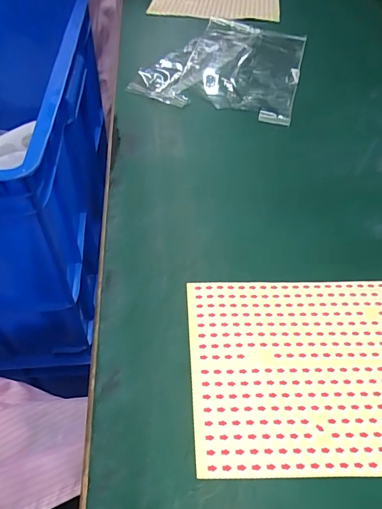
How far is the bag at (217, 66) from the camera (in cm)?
43.8
